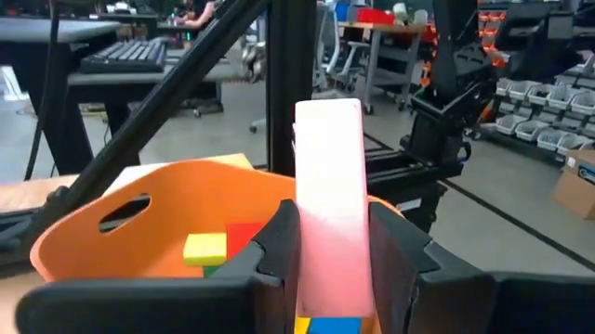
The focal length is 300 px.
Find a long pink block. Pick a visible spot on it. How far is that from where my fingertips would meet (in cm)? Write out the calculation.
Where the fingertips would meet: at (327, 222), depth ≈ 11.0 cm
Long pink block: at (327, 158), depth ≈ 10.2 cm
Ahead = object depth − fingertip depth = 10.2 − 11.0 = -0.8 cm
Right of the fingertips ≈ -0.1 cm
Down from the fingertips ≈ -2.3 cm
Total distance = √(ahead² + right² + down²) = √((-0.8)² + (-0.1)² + (-2.3)²) = 2.4 cm
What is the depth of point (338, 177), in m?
0.101
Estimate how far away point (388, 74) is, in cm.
344.2
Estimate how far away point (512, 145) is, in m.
2.791
